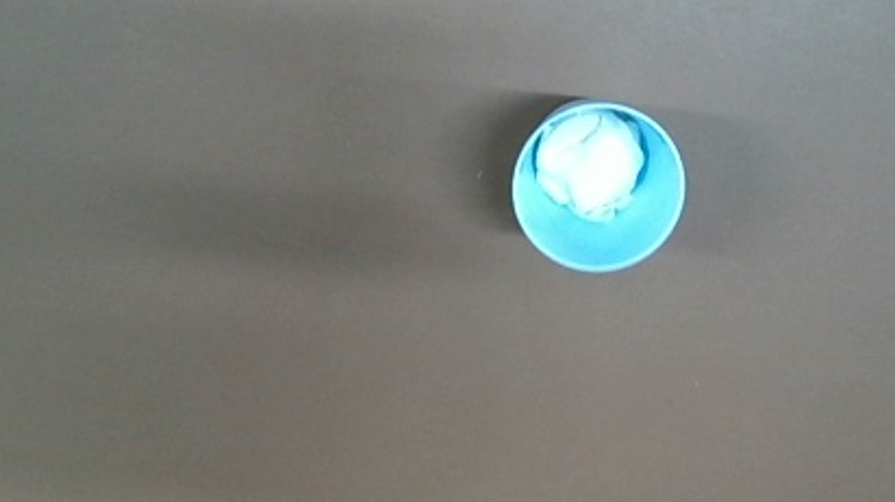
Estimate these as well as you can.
Would a 6.2 centimetres gap between the fingers be too small for the blue cup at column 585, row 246? Reply YES or NO.
=> YES.
To be centred horizontally in the shot, must the blue cup move to the right or to the left?
=> Left.
